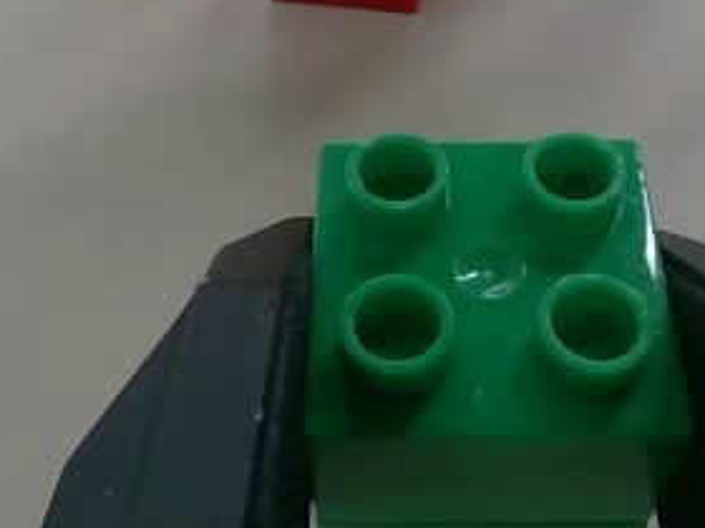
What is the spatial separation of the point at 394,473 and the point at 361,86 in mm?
127

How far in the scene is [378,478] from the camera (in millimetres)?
86

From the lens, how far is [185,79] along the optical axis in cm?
20.7

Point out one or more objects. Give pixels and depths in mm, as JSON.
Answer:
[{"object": "green cube", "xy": [484, 348], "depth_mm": 82}]

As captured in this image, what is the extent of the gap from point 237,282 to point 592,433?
1.19 inches

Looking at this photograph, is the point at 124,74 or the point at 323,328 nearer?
the point at 323,328

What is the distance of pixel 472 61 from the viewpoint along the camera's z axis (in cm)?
19.8

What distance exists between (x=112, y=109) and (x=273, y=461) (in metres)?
0.152

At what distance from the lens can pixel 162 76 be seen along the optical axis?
20.9 cm

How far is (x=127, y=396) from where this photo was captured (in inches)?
2.77

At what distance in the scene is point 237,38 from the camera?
21.2cm

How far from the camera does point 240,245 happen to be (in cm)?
8.9

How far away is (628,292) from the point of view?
3.09 inches

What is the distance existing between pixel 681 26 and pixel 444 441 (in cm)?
14.4

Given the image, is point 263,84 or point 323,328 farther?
point 263,84

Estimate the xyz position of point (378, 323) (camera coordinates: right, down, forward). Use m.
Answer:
(0.002, 0.005, 0.082)

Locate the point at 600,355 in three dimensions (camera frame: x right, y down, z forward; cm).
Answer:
(2.1, 0.8, 8.3)
